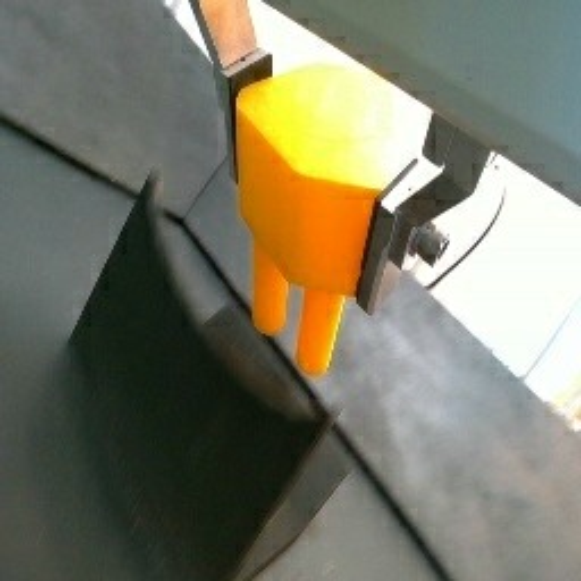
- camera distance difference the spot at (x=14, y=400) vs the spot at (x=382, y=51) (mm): 35
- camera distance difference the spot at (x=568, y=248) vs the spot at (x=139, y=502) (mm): 898
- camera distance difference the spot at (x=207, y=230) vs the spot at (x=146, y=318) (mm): 305
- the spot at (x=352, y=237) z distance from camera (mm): 159
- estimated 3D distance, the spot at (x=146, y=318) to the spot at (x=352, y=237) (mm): 95
